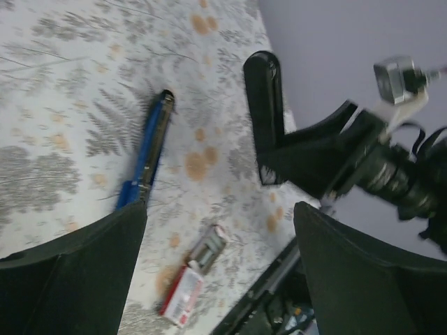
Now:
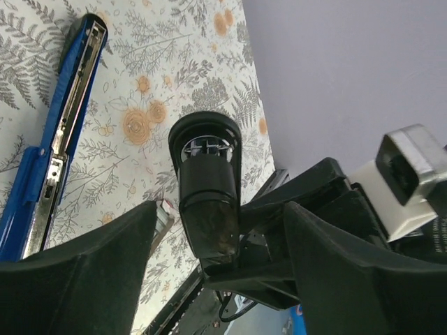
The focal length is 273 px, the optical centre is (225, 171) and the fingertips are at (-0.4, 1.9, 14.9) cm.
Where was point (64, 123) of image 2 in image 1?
[148, 163]
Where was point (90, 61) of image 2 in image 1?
[164, 120]
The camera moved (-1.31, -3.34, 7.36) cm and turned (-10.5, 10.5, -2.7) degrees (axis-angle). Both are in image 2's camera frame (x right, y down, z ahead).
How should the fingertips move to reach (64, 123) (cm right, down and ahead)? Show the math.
Same point in image 1: (148, 163)
Lens distortion: small, but the parallax is too slight for a reliable depth
Depth by eye ≈ 23.6 cm
Right of the camera ≈ -14.1 cm
Down from the camera ≈ -4.2 cm
From the fingertips = (right, down, depth) − fingertips = (-14.1, -4.2, 23.6) − (-0.4, 1.9, 14.9) = (-13.7, -6.1, 8.7) cm
Between the fingers? no
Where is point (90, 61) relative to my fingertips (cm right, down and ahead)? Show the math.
Same point in image 1: (164, 120)
Lens distortion: small, but the parallax is too slight for a reliable depth
Depth by eye ≈ 25.5 cm
Right of the camera ≈ -12.8 cm
Down from the camera ≈ -10.5 cm
From the fingertips = (right, down, depth) − fingertips = (-12.8, -10.5, 25.5) − (-0.4, 1.9, 14.9) = (-12.4, -12.4, 10.6) cm
Between the fingers? no
